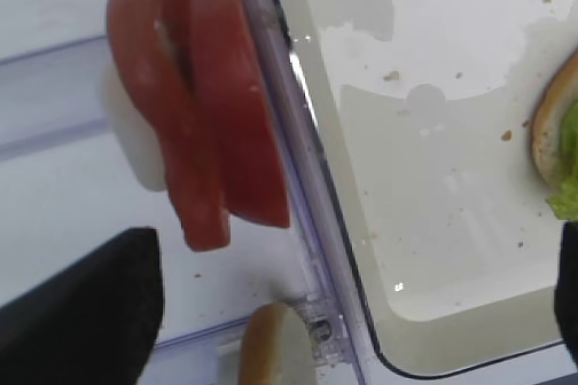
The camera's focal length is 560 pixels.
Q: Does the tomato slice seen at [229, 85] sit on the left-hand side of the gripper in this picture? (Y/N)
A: Y.
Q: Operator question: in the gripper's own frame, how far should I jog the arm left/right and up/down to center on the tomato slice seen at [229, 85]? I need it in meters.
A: Move 0.032 m left and 0.031 m up.
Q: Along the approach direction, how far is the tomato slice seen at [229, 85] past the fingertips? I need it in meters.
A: I'd say 0.032 m.
